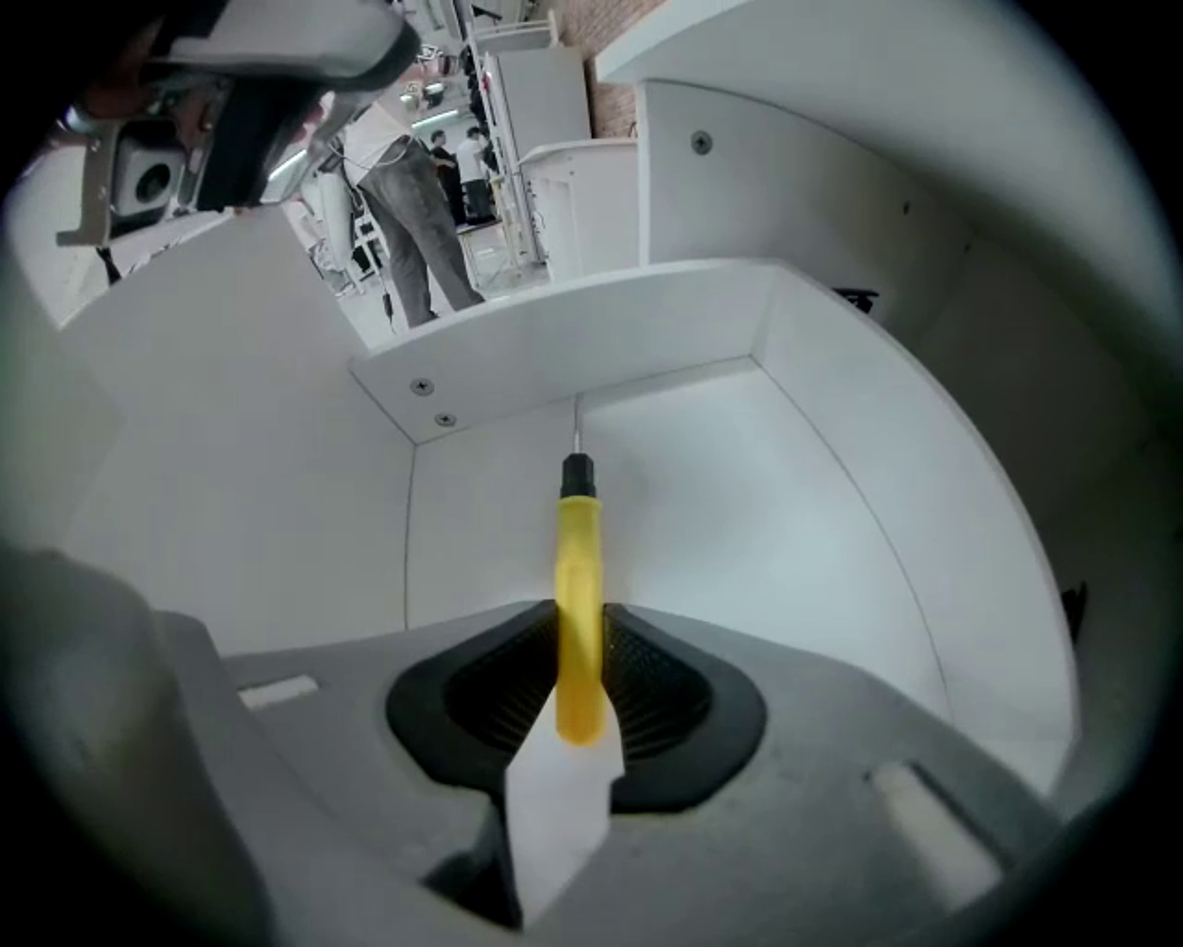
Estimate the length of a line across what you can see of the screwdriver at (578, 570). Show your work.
Real size ≈ 1.9 cm
Opposite edges: (555, 570), (601, 570)
Size in pixels = 601 - 555 = 46 px
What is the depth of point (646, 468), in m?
0.163
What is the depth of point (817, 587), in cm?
11.9
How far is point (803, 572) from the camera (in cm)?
12.4
